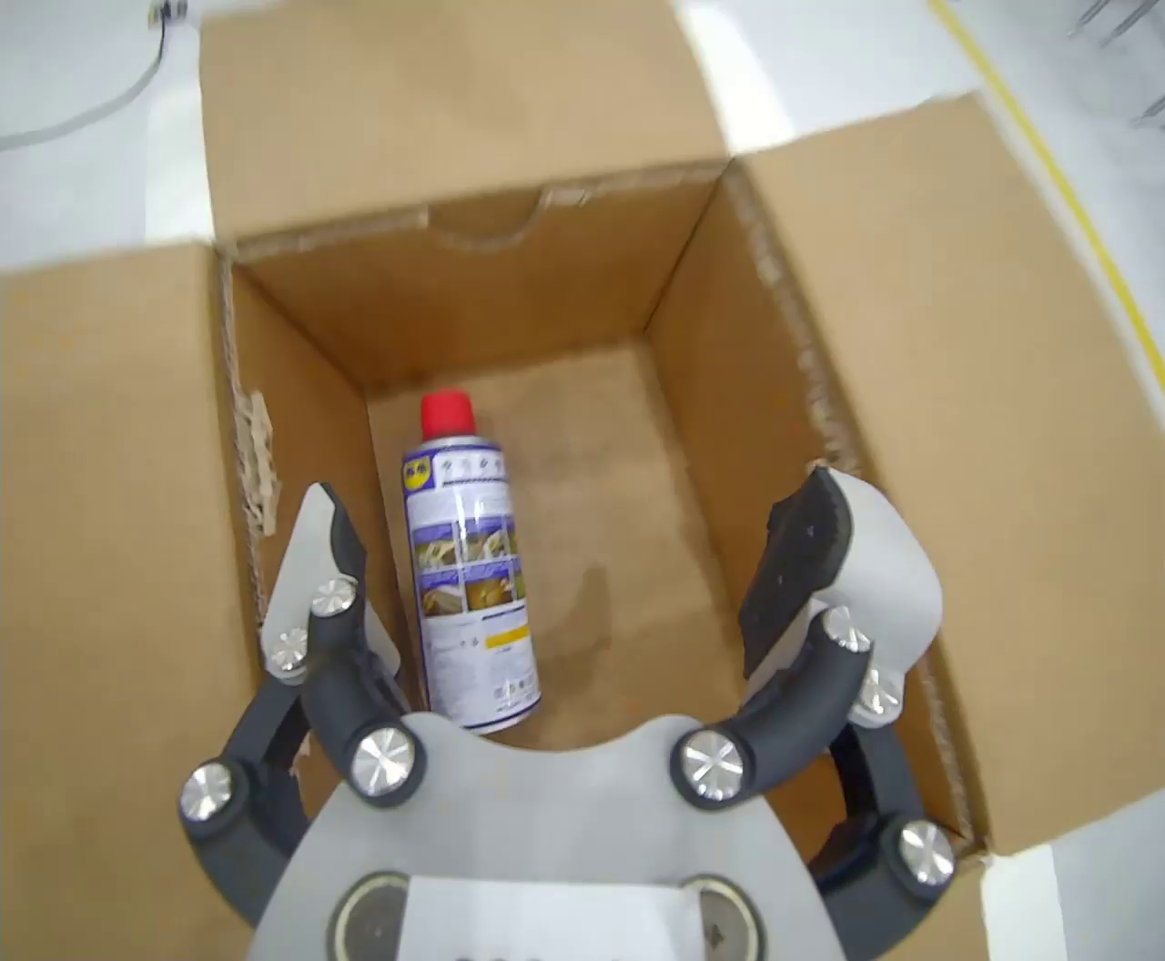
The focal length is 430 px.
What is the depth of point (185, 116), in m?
0.36
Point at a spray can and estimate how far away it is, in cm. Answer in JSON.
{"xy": [468, 566], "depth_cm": 23.5}
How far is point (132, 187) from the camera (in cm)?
34.5
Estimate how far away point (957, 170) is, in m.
0.18
